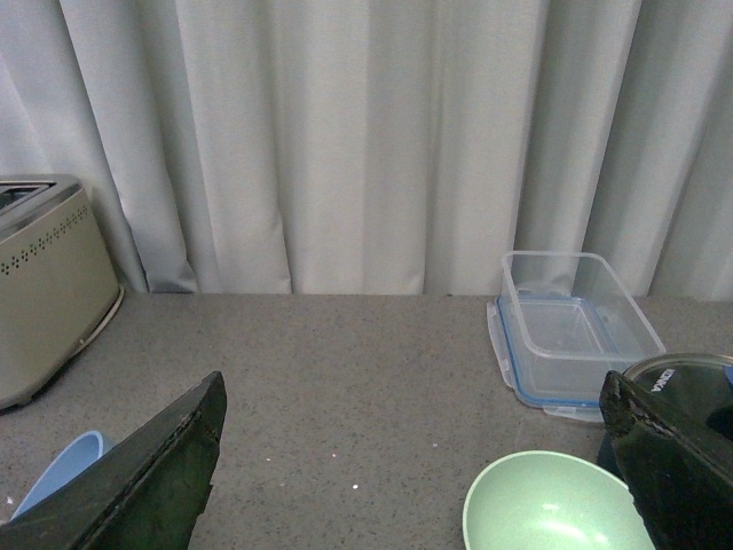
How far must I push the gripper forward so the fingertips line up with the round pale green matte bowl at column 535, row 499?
14.6 cm
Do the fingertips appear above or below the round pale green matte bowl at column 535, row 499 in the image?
Above
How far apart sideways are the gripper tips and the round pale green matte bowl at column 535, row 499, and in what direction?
Right by 12.3 cm
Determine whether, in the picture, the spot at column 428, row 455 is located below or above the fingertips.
Below
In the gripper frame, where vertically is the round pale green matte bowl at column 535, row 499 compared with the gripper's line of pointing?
Down by 25.6 cm
